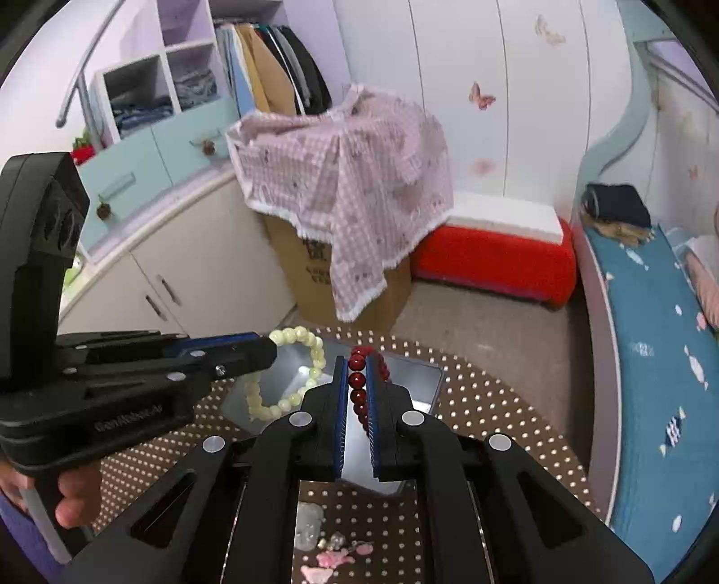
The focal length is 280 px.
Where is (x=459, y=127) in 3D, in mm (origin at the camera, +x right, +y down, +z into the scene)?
(498, -807, 1057)

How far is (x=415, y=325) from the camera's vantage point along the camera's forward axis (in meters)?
1.223

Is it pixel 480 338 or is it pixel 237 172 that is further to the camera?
pixel 480 338

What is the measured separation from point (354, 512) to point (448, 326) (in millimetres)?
1092

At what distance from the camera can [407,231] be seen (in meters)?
0.978

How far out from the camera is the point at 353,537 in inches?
5.96

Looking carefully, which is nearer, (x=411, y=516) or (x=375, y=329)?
(x=411, y=516)

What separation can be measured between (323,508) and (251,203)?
2.993ft

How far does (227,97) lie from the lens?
783 millimetres

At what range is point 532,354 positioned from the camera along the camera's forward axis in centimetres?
96.8

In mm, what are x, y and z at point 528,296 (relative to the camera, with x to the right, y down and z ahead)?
(798, -15, 1096)

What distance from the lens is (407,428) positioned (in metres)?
0.075

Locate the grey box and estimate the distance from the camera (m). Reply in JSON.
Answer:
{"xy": [422, 382], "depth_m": 0.175}

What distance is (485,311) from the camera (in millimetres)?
1189

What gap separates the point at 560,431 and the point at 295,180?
122.5 centimetres

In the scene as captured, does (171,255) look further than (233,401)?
Yes

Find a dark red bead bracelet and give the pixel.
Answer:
(357,382)

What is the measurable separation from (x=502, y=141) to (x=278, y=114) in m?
0.982

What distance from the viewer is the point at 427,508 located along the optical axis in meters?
0.048
